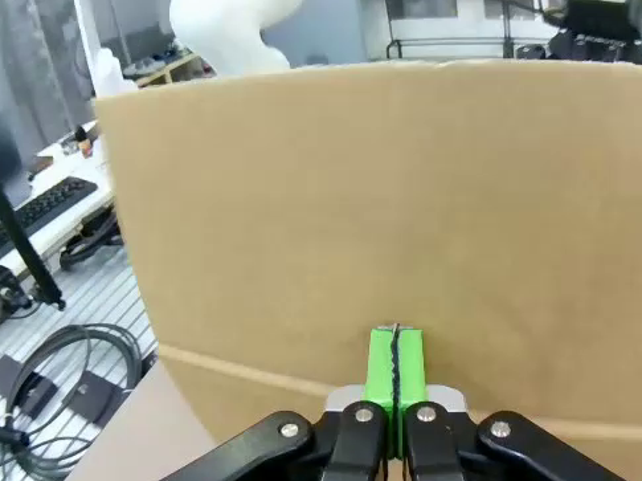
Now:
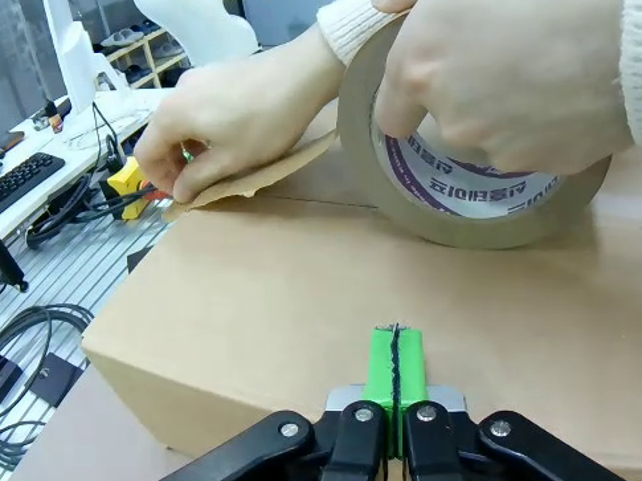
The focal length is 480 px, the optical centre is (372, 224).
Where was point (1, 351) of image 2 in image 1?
[36, 368]
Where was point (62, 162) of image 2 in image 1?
[95, 186]
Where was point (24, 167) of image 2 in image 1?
[56, 190]
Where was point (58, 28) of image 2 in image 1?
[92, 53]
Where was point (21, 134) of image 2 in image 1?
[50, 158]
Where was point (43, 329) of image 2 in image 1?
[79, 347]
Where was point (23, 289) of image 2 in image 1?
[60, 307]
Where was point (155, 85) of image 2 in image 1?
hidden
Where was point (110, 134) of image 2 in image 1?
hidden
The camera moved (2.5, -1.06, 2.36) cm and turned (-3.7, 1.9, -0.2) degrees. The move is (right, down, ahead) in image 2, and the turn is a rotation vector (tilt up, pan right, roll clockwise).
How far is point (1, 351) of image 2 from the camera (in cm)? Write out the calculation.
Match in image 1: (36, 368)
Lens distortion: too large to triangulate
Depth ≈ 51.1 cm
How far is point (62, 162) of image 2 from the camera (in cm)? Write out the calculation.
Match in image 1: (95, 186)
Lens distortion: too large to triangulate
Depth ≈ 80.8 cm
